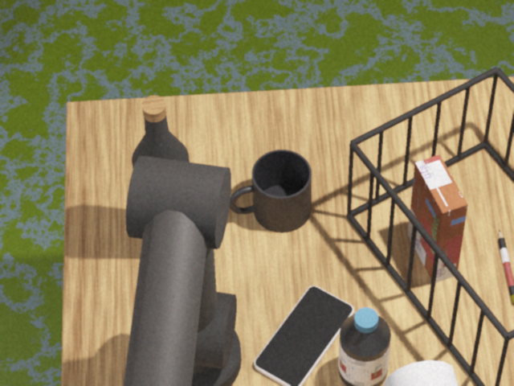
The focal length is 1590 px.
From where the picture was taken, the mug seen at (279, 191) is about 229 cm away.
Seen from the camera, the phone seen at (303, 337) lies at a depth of 214 cm.
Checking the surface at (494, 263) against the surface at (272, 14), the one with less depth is the surface at (494, 263).
